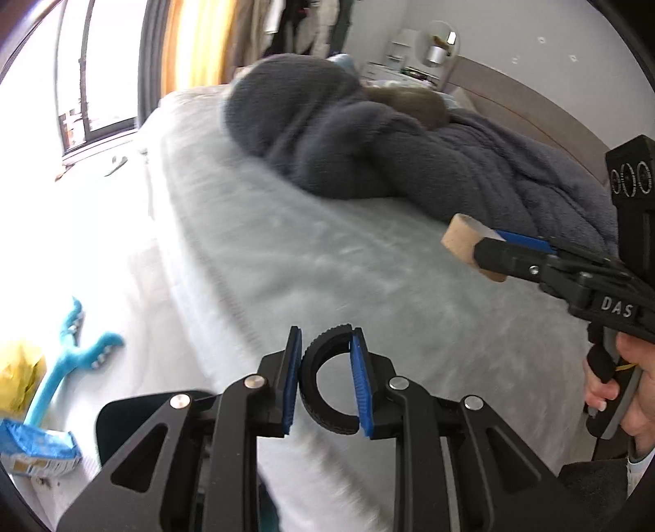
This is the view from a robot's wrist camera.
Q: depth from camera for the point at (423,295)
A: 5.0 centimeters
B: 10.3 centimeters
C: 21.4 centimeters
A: C: 21.4 centimeters
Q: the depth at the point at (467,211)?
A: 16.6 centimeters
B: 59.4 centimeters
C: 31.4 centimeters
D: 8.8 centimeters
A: C: 31.4 centimeters
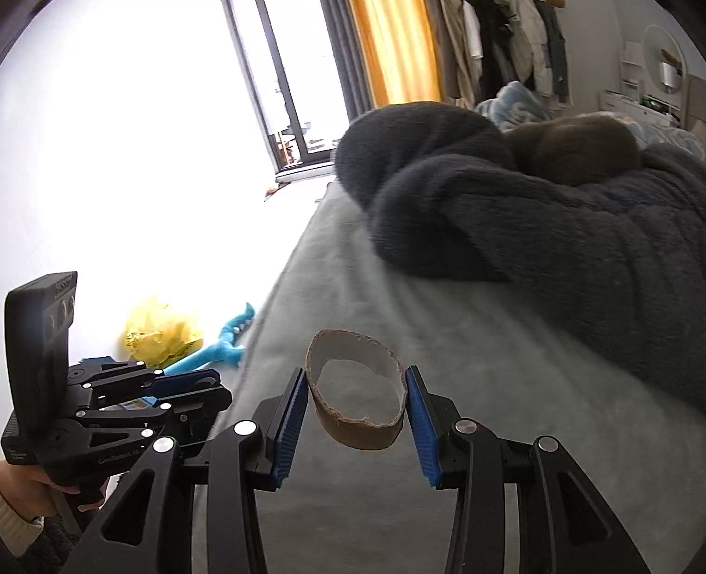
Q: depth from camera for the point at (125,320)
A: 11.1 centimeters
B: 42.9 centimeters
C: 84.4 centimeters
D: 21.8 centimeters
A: C: 84.4 centimeters
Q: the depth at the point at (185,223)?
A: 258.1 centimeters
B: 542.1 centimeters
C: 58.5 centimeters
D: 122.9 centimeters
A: D: 122.9 centimeters
